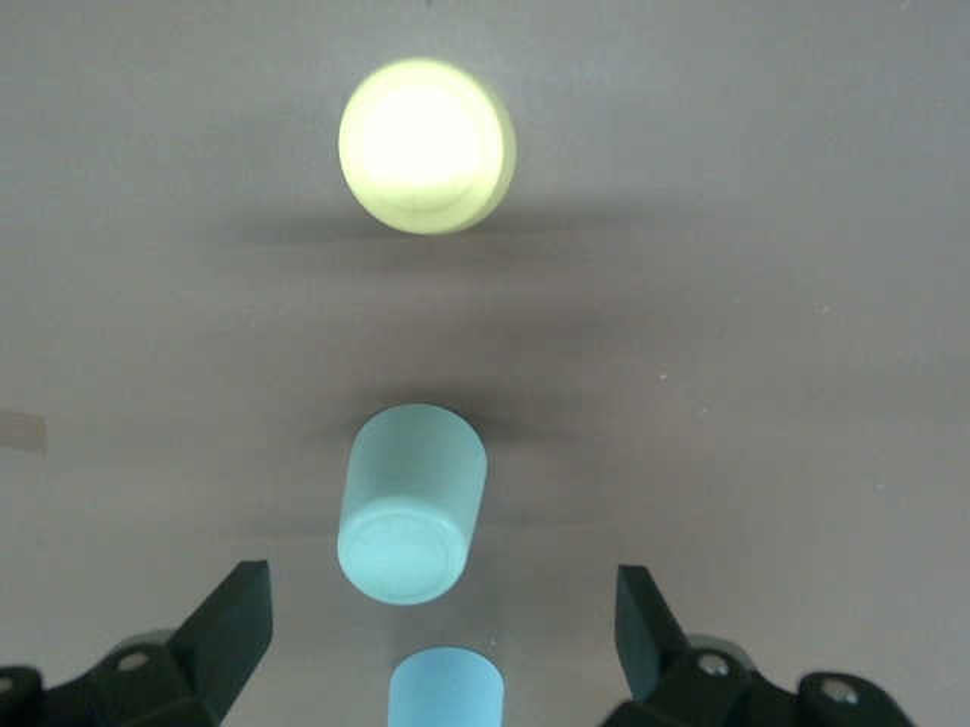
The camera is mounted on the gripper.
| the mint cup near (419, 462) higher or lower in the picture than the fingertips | higher |
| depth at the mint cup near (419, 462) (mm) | 271 |
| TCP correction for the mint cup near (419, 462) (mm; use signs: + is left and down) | [20, -2] |
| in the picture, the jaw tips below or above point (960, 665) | above |
